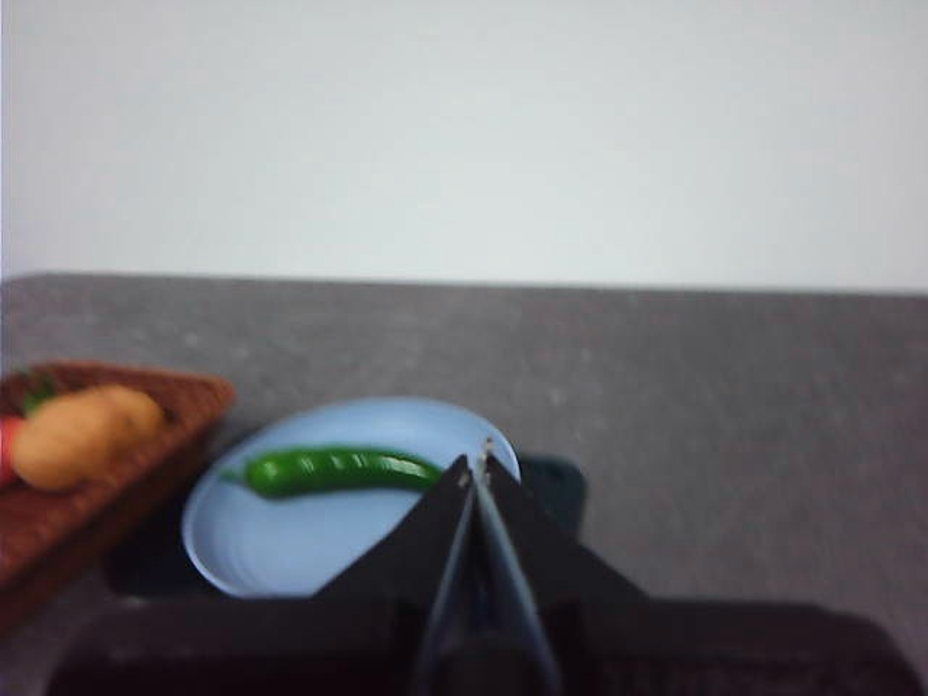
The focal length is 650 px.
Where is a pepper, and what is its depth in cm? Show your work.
Position in the image: (341, 470)
Endpoints: (242, 475), (433, 465)
Size in the image = sqrt((433 - 242)^2 + (475 - 465)^2) = 191 px
Real size: about 12.2 cm
Distance from the camera = focal length * real size / size in the image = 650 * 12.2 / 191 = 41.5 cm
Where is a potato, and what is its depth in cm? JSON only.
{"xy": [80, 432], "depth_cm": 41.8}
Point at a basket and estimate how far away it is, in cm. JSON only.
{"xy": [102, 495], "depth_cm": 35.8}
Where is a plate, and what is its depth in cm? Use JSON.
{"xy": [292, 544], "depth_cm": 39.1}
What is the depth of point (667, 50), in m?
0.646
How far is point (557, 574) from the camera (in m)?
0.085
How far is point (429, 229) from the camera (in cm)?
78.1
